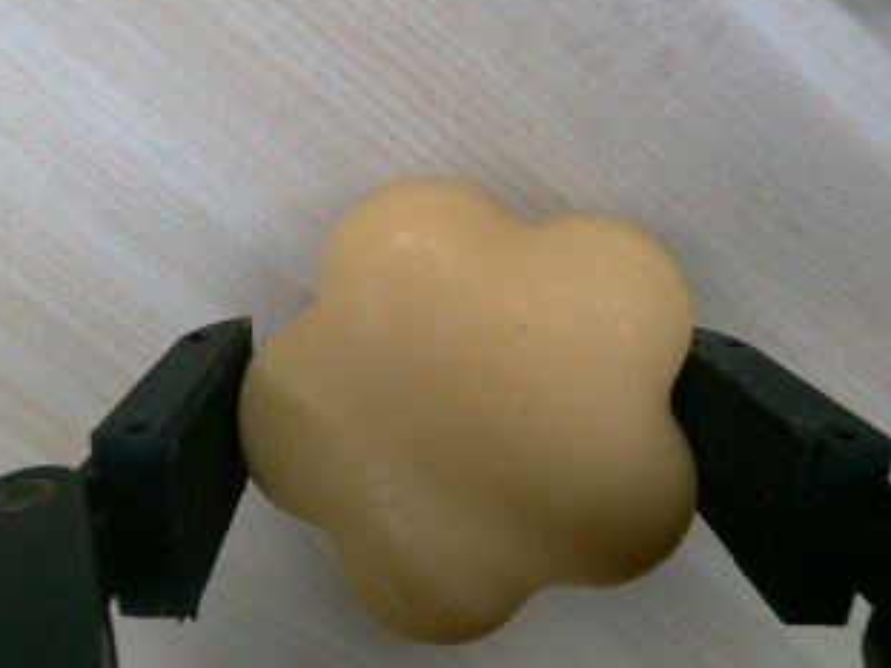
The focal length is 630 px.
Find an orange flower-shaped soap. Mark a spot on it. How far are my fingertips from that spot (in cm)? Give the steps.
Where the fingertips would meet: pixel (449, 359), depth: about 11.2 cm
Orange flower-shaped soap: pixel (462, 434), depth: about 7.1 cm
Forward = object depth - fingertip depth = 7.1 - 11.2 = -4.1 cm
Right of the fingertips: about -0.2 cm
Down from the fingertips: about 0.6 cm
Distance = sqrt(forward^2 + right^2 + down^2) = sqrt((-4.1)^2 + (-0.2)^2 + 0.6^2) = 4.1 cm
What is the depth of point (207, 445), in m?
0.07
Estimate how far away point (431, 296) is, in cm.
7.0
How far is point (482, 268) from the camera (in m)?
0.07
